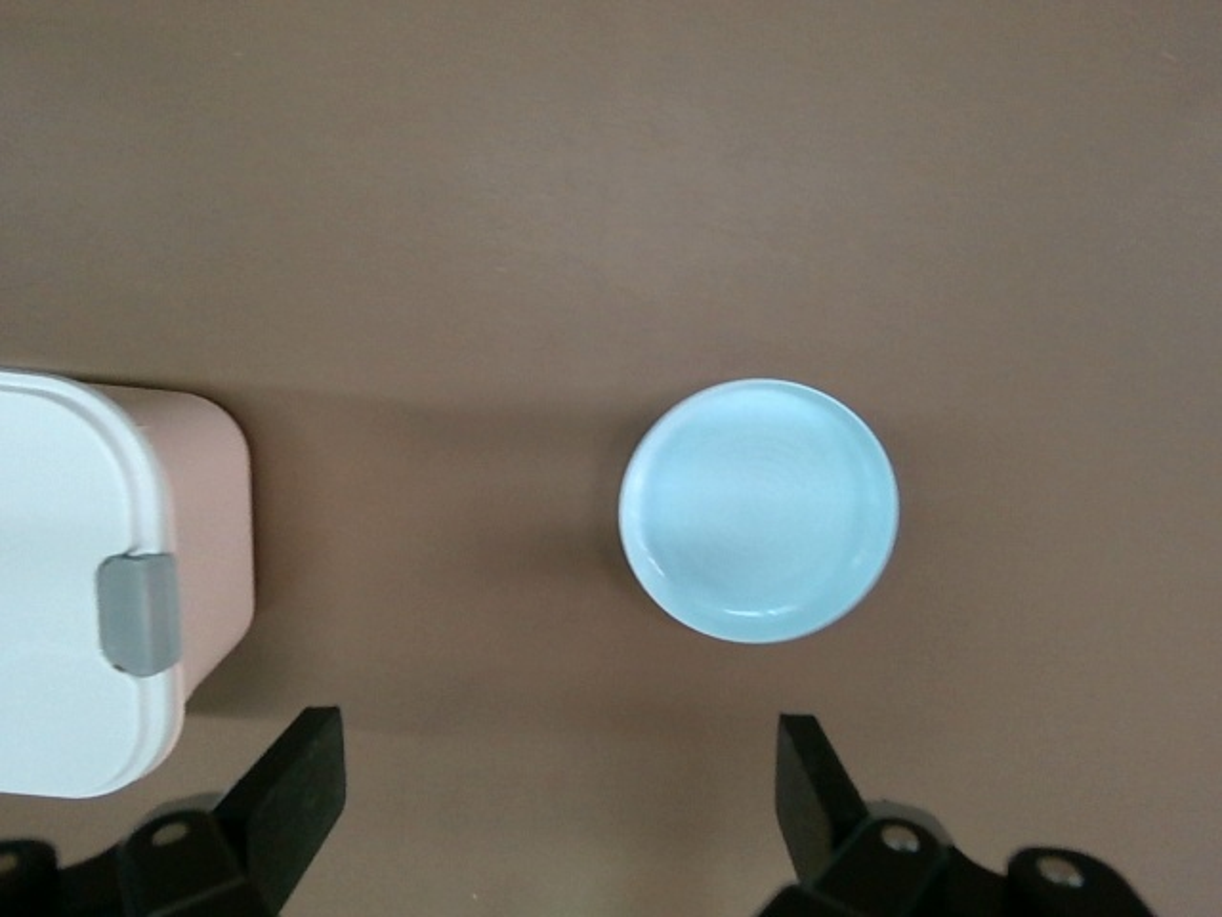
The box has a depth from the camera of 37.7 centimeters.
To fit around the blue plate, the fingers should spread 18.6 centimeters.
